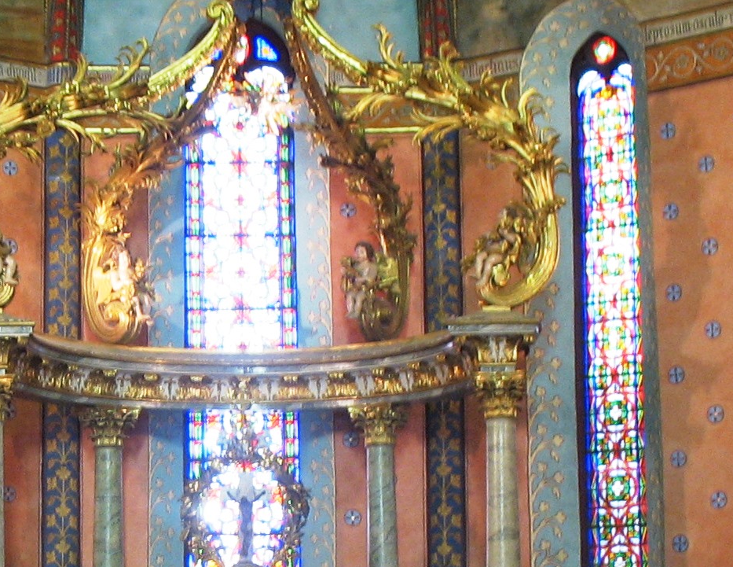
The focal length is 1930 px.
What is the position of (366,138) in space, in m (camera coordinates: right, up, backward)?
(0.00, 1.51, -20.45)

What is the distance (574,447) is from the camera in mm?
20574

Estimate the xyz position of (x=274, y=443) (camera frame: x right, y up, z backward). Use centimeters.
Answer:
(-101, -176, -2124)

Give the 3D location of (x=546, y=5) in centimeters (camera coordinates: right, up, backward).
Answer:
(197, 304, -2156)

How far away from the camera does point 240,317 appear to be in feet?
71.0

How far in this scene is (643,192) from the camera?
20.7m

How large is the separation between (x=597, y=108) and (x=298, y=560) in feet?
19.4

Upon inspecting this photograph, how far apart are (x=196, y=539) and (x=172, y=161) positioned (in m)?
4.04

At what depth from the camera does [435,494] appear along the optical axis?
20888 mm

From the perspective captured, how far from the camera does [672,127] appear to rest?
20520mm

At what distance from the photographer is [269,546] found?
66.8 feet

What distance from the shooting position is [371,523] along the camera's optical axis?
20591mm

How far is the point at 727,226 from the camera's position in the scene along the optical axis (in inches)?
784

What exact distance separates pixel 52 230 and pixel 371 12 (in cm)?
447

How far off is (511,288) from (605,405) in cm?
213

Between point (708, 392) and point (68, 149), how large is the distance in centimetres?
736

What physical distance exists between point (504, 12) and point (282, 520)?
20.3 ft

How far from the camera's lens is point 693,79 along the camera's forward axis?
20.4 metres
